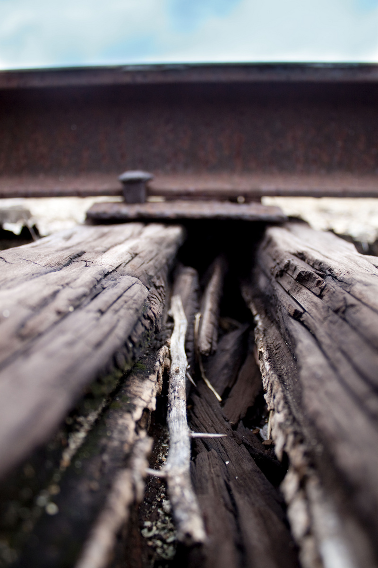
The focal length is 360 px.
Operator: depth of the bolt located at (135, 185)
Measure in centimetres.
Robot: The bolt located at (135, 185) sits about 37.7 centimetres away.
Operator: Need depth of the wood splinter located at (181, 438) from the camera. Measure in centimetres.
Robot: 18.3 centimetres from the camera.
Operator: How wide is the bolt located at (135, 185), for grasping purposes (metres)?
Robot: 0.034 metres
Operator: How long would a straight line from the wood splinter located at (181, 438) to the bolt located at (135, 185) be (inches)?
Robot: About 10.7 inches, straight-line.
